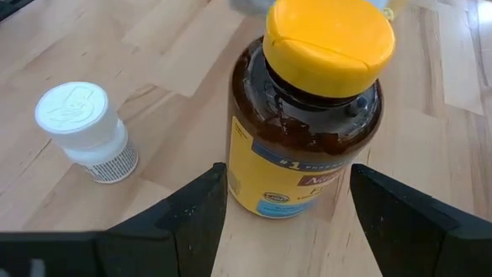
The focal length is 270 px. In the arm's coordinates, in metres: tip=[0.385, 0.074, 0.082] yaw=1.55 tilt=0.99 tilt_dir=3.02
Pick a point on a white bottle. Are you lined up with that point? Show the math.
White bottle: pixel (77, 118)
Going straight down, the gripper lands at: (262, 233)
Offset right in the image ≈ -0.104 m
Offset up in the image ≈ 0.035 m
Image right, in the arm's axes = (cos(yaw), sin(yaw)) = (cos(1.55), sin(1.55)) = (0.021, 1.000)
Image up, in the arm's axes = (-sin(yaw), cos(yaw)) = (-1.000, 0.021)
Move = offset right * image right + offset up * image up = -0.104 * (0.021, 1.000) + 0.035 * (-1.000, 0.021) = (-0.037, -0.103) m
Target = tip + move = (0.385, 0.074) + (-0.037, -0.103) = (0.348, -0.029) m
Length of the move = sqrt((-0.037)^2 + (-0.103)^2) = 0.109 m
Lined up (within 0.02 m)? 0.109 >= 0.02, so no
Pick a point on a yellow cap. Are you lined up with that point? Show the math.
Yellow cap: pixel (330, 36)
Going straight down, the gripper lands at: (262, 233)
Offset right in the image ≈ 0.003 m
Offset up in the image ≈ 0.030 m
Image right, in the arm's axes = (cos(yaw), sin(yaw)) = (cos(1.55), sin(1.55)) = (0.021, 1.000)
Image up, in the arm's axes = (-sin(yaw), cos(yaw)) = (-1.000, 0.021)
Move = offset right * image right + offset up * image up = 0.003 * (0.021, 1.000) + 0.030 * (-1.000, 0.021) = (-0.030, 0.004) m
Target = tip + move = (0.385, 0.074) + (-0.030, 0.004) = (0.355, 0.078) m
Length of the move = sqrt((-0.030)^2 + 0.004^2) = 0.030 m
Lined up (within 0.02 m)? 0.030 >= 0.02, so no
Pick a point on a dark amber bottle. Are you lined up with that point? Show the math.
Dark amber bottle: pixel (305, 109)
Going straight down, the gripper lands at: (262, 233)
Offset right in the image ≈ 0.002 m
Offset up in the image ≈ 0.019 m
Image right, in the arm's axes = (cos(yaw), sin(yaw)) = (cos(1.55), sin(1.55)) = (0.021, 1.000)
Image up, in the arm's axes = (-sin(yaw), cos(yaw)) = (-1.000, 0.021)
Move = offset right * image right + offset up * image up = 0.002 * (0.021, 1.000) + 0.019 * (-1.000, 0.021) = (-0.019, 0.002) m
Target = tip + move = (0.385, 0.074) + (-0.019, 0.002) = (0.366, 0.076) m
Length of the move = sqrt((-0.019)^2 + 0.002^2) = 0.019 m
Lined up (within 0.02 m)? 0.019 < 0.02, so yes
